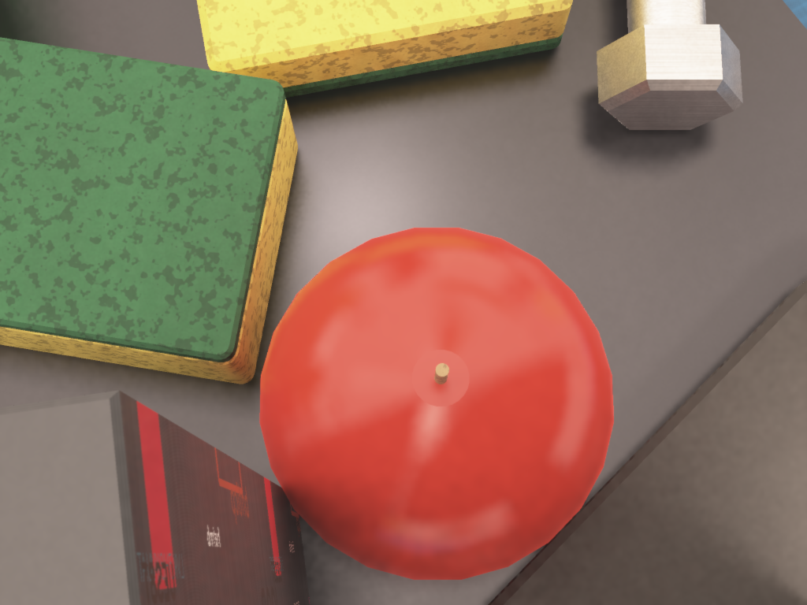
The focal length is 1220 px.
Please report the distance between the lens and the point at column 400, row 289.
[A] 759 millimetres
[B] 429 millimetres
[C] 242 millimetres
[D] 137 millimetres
C
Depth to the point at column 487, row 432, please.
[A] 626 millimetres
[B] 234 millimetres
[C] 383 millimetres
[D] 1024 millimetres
B
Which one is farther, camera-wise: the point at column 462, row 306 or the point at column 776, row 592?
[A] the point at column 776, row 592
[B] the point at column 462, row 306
A
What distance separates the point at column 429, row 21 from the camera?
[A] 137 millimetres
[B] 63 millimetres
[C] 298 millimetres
C
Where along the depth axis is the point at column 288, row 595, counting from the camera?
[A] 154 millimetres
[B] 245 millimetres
B
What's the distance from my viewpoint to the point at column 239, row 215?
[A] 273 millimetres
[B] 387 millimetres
A
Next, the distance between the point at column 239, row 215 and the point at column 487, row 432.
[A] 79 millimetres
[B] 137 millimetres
A
